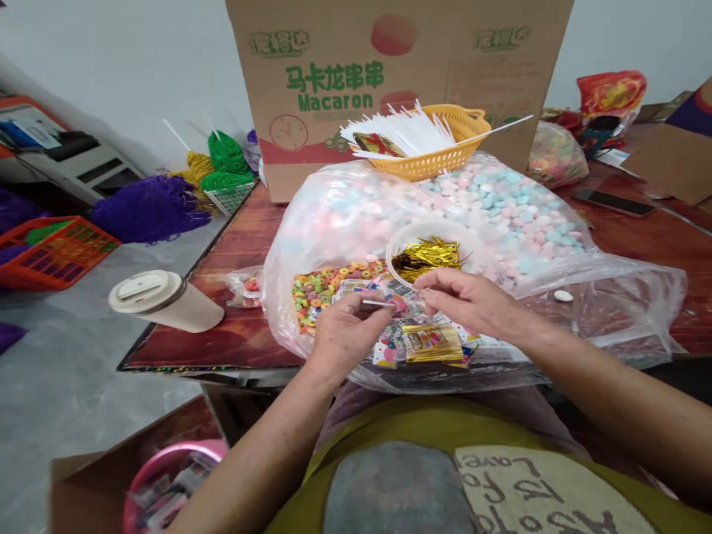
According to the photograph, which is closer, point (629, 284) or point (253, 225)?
point (629, 284)

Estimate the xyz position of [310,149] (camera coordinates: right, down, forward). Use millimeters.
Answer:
(-121, -414, 634)

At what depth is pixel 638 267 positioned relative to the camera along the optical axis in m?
0.29

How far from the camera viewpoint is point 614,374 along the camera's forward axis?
0.17m

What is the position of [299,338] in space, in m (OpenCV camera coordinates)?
(-0.069, 0.117, 0.289)

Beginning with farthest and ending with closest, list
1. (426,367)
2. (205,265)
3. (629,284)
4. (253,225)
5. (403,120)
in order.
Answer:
1. (253,225)
2. (205,265)
3. (403,120)
4. (629,284)
5. (426,367)

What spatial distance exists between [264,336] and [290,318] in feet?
0.49

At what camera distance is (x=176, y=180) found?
5.979ft

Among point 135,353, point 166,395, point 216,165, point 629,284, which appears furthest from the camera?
point 216,165

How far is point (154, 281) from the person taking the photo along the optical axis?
0.34 meters

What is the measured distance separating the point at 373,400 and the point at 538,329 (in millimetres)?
324

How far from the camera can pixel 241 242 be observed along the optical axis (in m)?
0.61

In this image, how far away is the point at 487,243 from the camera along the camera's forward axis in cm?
42.9

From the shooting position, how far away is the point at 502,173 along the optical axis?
489 mm

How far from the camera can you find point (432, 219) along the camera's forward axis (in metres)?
0.46

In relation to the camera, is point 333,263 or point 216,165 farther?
point 216,165

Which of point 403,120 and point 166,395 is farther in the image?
point 166,395

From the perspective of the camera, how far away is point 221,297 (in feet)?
1.64

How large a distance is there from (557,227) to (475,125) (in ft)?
1.01

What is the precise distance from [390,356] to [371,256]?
0.23 metres

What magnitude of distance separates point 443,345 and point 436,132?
0.54m

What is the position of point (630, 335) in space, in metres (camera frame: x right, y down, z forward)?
(0.414, 0.138, 0.330)

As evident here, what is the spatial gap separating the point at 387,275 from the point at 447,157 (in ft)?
0.99
